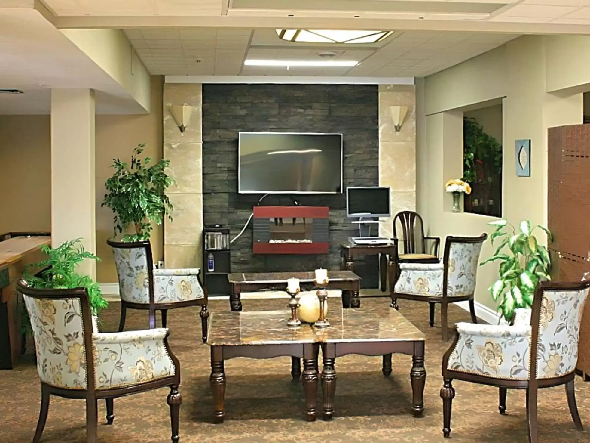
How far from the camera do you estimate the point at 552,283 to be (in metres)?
4.44

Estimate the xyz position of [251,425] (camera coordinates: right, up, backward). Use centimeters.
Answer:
(-27, -128, -502)

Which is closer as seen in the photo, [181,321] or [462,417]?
[462,417]

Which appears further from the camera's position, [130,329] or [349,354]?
[130,329]

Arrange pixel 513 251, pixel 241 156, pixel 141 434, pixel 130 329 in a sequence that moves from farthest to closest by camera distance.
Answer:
pixel 241 156 → pixel 130 329 → pixel 513 251 → pixel 141 434

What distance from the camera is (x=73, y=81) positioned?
6.28m

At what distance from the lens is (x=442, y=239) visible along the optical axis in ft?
32.2

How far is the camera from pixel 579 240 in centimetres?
588

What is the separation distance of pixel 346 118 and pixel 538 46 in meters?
3.96

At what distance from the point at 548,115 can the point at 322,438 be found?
3436 mm

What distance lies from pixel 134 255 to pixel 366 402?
2.75m

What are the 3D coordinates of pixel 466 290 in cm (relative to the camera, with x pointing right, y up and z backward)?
(163, -65, -747)

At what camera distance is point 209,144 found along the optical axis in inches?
400

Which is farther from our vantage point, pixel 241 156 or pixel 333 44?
pixel 241 156

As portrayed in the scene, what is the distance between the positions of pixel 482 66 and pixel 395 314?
136 inches

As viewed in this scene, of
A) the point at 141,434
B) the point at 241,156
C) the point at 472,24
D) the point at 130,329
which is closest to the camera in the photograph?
the point at 472,24

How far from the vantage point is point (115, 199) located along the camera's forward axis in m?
9.20

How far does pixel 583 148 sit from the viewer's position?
5.85 m

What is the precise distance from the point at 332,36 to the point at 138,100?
2.43 m

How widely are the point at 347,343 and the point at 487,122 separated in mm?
6318

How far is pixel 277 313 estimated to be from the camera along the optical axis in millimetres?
5943

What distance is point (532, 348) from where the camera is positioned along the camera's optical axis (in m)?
4.46

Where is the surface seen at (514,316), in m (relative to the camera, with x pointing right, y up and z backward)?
(1.51, -0.65, -5.40)
